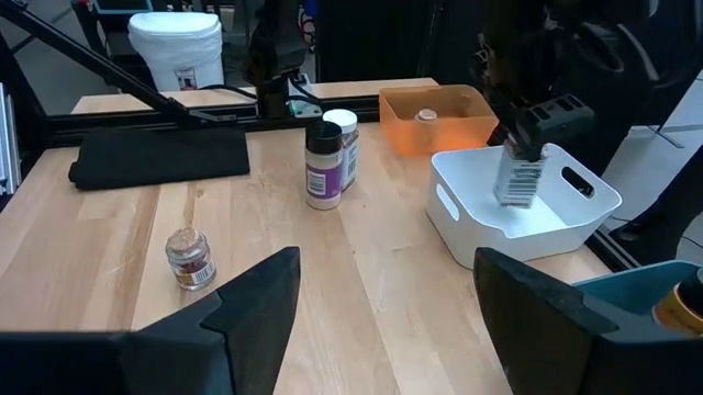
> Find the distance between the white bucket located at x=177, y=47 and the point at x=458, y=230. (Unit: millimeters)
1953
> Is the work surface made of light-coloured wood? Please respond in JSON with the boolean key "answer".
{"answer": true}
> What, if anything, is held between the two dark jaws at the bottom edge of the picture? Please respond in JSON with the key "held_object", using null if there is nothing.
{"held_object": null}
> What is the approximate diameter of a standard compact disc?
A standard compact disc is approximately 12 centimetres in diameter.
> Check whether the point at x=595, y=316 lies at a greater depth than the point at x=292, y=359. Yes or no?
No.
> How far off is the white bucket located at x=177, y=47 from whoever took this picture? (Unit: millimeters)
1838
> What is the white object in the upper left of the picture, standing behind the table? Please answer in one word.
Bucket
